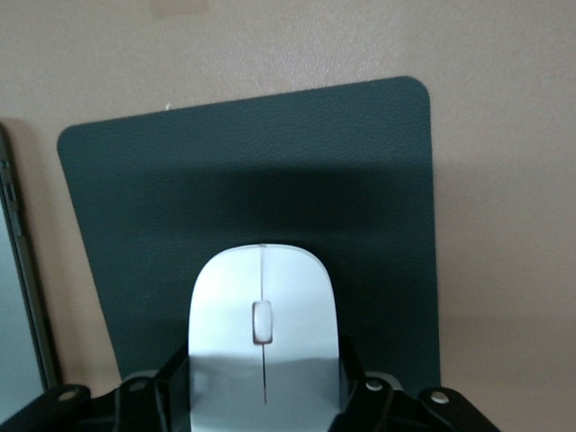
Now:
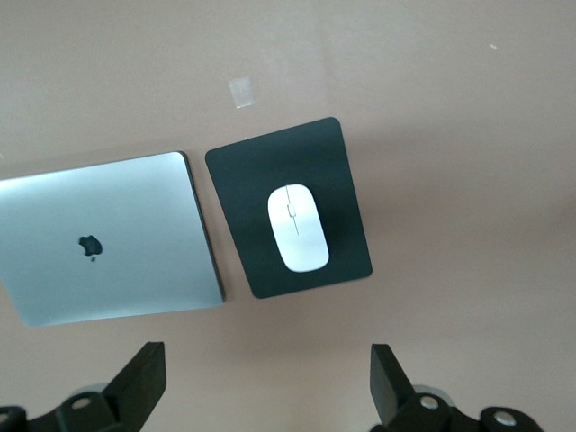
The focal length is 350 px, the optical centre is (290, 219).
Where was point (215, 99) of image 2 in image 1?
out of view
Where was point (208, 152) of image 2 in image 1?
[67, 131]
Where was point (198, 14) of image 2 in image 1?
out of view
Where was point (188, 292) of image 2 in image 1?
out of view
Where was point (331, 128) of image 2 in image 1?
[404, 108]
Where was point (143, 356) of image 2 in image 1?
on the gripper
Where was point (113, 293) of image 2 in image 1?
out of view
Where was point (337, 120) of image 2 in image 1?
[423, 87]
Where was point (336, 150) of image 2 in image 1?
[406, 171]
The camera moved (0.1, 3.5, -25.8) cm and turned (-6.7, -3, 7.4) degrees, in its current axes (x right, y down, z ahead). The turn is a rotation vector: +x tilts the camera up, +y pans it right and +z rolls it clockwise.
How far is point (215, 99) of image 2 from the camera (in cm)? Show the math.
Same point in image 1: out of view, so can't triangulate
Depth by eye ≈ 39.0 cm
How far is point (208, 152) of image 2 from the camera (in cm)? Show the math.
Same point in image 1: (67, 131)
Lens distortion: small
With the camera's turn undone = (67, 131) rotated by (6.7, 3, -7.4) degrees = (73, 119)
Shift in x = 73 − 208 = -135 px
Pixels from centre = 73 − 290 = -217 px
Depth = (focal length × move right − pixels from centre × move ahead) ÷ shift = (350 × 0.1 − (-217) × (-25.8)) ÷ (-135) = (35 − 5598.6) ÷ (-135) = -5563.6 ÷ (-135) = 41.2 cm
